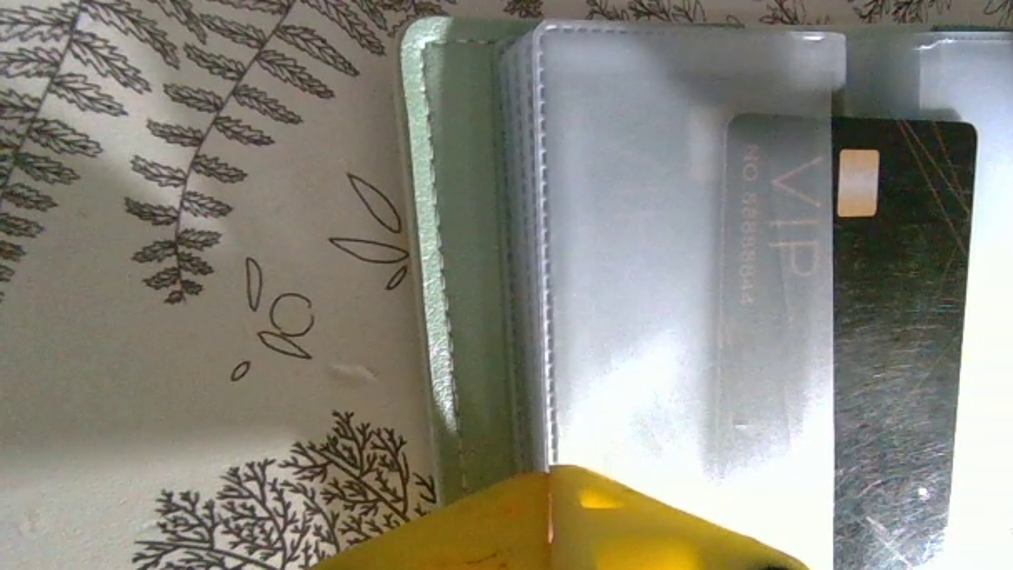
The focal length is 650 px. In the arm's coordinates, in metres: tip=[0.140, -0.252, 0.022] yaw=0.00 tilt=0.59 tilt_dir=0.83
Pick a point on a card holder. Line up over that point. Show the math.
Card holder: pixel (667, 197)
Going straight down, the gripper lands at: (525, 479)
Error right in the picture ≈ 0.017 m
Error up in the picture ≈ 0.044 m
Picture right, in the arm's axes = (cos(yaw), sin(yaw)) = (cos(0.00), sin(0.00)) = (1.000, 0.000)
Picture up, in the arm's axes = (-sin(yaw), cos(yaw)) = (0.000, 1.000)
Move = error right × picture right + error up × picture up = 0.017 × (1.000, 0.000) + 0.044 × (0.000, 1.000) = (0.017, 0.044) m
New position = tip + move = (0.140, -0.252) + (0.017, 0.044) = (0.157, -0.208) m
Distance to move = √(0.017² + 0.044²) = 0.047 m
Lined up to begin with (within 0.02 m)? 0.047 ≥ 0.02, so no
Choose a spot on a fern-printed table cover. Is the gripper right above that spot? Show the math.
Fern-printed table cover: pixel (185, 414)
Going straight down, the gripper lands at: (525, 479)
Error right in the picture ≈ -0.047 m
Error up in the picture ≈ 0.016 m
Picture right, in the arm's axes = (cos(yaw), sin(yaw)) = (cos(0.00), sin(0.00)) = (1.000, 0.000)
Picture up, in the arm's axes = (-sin(yaw), cos(yaw)) = (0.000, 1.000)
Move = error right × picture right + error up × picture up = -0.047 × (1.000, 0.000) + 0.016 × (0.000, 1.000) = (-0.047, 0.016) m
New position = tip + move = (0.140, -0.252) + (-0.047, 0.016) = (0.093, -0.236) m
Distance to move = √((-0.047)² + 0.016²) = 0.050 m
Lined up (within 0.02 m)? 0.050 ≥ 0.02, so no
